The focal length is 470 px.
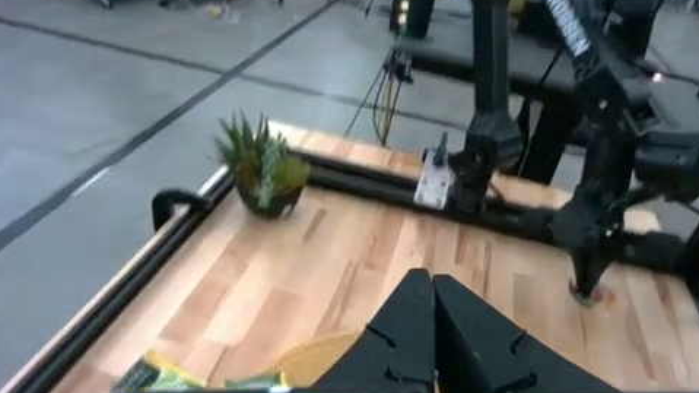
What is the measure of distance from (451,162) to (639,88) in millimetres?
284

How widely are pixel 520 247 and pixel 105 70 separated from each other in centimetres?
302.6

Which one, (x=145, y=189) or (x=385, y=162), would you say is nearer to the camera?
(x=385, y=162)

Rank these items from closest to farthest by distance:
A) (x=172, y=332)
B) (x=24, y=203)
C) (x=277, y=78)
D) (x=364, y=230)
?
1. (x=172, y=332)
2. (x=364, y=230)
3. (x=24, y=203)
4. (x=277, y=78)

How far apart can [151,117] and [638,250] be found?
250.6 cm

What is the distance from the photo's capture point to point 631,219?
0.791 meters

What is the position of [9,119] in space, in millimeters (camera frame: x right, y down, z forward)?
(-1669, -380, 2492)

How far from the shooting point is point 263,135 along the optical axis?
68.5cm

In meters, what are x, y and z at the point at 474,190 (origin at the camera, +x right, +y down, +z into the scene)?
(0.197, -0.009, 0.724)

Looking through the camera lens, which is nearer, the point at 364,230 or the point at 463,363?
the point at 463,363

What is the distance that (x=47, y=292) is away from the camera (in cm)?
163.2

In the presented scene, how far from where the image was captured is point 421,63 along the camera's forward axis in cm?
100.4

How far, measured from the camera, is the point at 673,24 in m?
4.702

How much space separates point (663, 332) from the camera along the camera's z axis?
59.6cm

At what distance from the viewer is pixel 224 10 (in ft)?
14.073

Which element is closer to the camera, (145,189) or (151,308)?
(151,308)

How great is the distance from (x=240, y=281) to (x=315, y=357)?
0.149m

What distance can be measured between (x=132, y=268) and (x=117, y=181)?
174.7 cm

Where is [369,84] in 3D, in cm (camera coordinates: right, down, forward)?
(15.1, -78.5, 333.3)

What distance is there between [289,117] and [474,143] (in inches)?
87.83

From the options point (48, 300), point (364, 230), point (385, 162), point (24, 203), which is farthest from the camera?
point (24, 203)

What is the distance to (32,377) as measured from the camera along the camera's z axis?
463mm

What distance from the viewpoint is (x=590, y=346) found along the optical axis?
1.858ft
